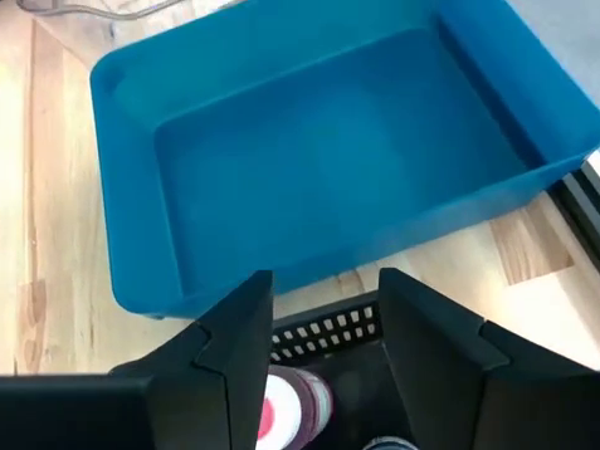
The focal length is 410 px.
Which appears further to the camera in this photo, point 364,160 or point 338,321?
point 364,160

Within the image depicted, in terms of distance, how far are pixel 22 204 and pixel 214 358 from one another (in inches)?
13.08

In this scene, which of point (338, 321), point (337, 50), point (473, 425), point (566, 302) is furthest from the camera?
point (337, 50)

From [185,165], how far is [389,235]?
0.566 ft

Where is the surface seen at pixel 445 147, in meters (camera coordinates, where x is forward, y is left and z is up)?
(0.274, -0.098, 0.052)

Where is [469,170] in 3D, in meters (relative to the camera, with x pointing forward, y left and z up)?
(0.264, -0.110, 0.035)

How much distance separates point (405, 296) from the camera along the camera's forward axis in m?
0.088

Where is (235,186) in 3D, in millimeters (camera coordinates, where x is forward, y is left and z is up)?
(291, 46, 27)

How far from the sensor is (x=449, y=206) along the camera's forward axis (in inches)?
7.46

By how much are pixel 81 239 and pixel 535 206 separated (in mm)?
309

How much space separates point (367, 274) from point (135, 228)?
0.142 meters

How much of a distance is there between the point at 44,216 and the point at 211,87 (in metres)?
0.163

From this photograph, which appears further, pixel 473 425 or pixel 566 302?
pixel 566 302

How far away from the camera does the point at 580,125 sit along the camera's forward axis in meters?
0.206

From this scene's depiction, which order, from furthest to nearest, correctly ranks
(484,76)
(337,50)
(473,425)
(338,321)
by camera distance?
(337,50)
(484,76)
(338,321)
(473,425)

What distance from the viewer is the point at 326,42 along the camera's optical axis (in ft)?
1.013

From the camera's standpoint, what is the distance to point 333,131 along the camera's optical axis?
295mm

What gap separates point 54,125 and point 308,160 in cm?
22.8

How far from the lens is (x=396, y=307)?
93mm

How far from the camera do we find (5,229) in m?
0.311

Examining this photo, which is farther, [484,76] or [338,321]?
[484,76]

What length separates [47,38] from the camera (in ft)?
1.297

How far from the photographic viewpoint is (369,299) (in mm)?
191
